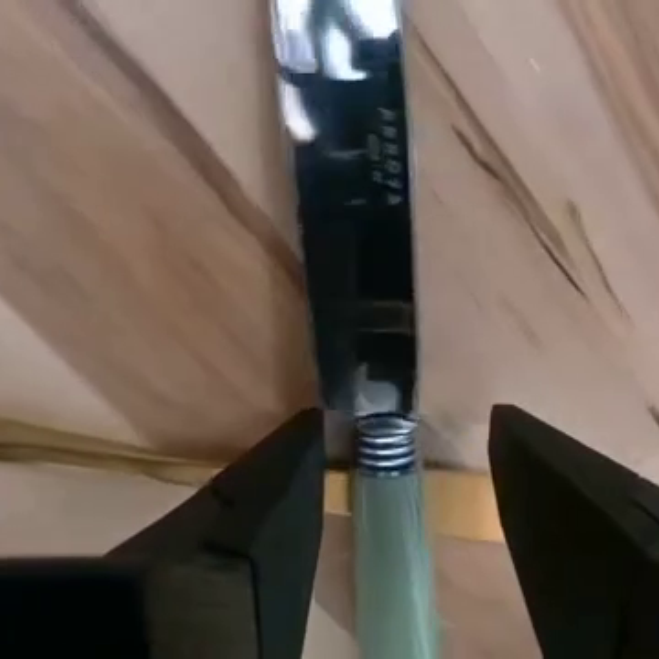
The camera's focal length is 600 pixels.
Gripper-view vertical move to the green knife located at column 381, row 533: down
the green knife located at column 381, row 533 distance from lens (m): 0.114
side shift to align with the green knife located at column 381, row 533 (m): left 0.005
